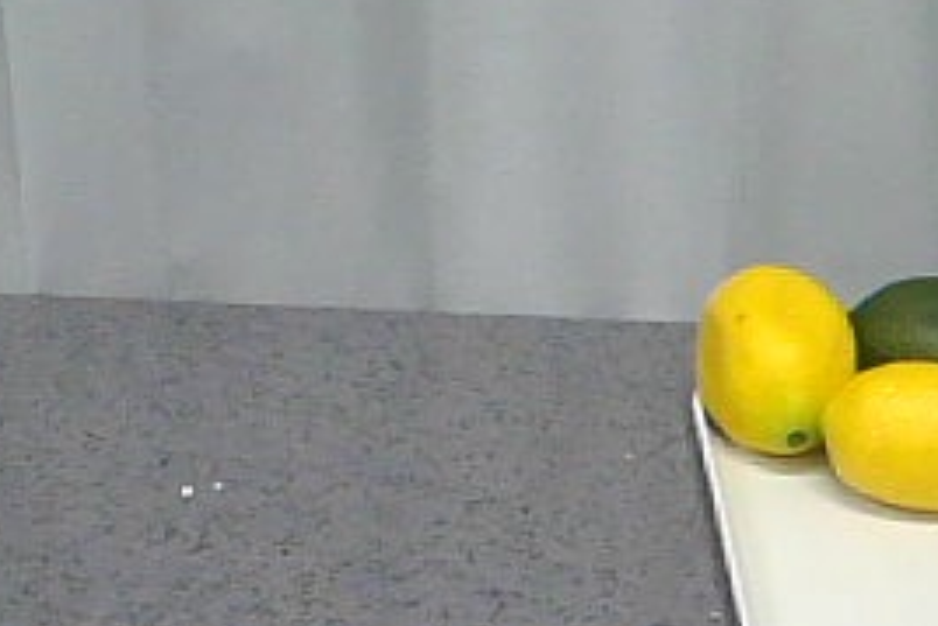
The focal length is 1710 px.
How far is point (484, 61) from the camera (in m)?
0.75
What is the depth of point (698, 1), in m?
0.75
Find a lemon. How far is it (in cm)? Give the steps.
Position in the image: (925, 435)
Edges: (932, 365), (932, 508)
Size in the image = 508 − 365 = 143 px
True size ≈ 5.5 cm
Depth = focal length × true size / size in the image = 1710 × 5.5 / 143 = 65.8 cm
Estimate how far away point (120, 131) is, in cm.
75.4
